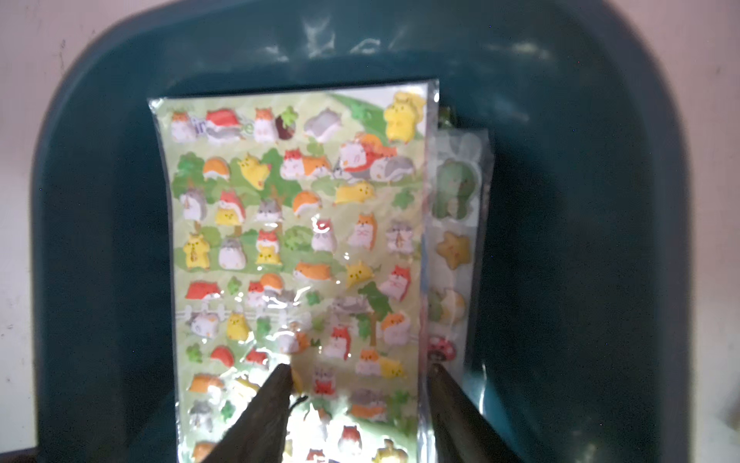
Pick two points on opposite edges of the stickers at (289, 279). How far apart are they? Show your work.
Actual size ≈ 10.3 cm
Edge pixels: (173, 287), (419, 272)
Size in the image = √((419 − 173)² + (287 − 272)²) = 246 px
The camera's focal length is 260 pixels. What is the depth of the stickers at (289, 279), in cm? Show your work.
Distance = focal length × actual size ÷ size in the image = 260 × 10.3 ÷ 246 = 10.9 cm
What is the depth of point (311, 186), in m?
0.097
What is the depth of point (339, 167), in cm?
9.4
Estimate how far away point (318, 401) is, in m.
0.103
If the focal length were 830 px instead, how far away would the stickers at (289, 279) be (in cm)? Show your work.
Distance = focal length × actual size ÷ size in the image = 830 × 10.3 ÷ 246 = 34.8 cm
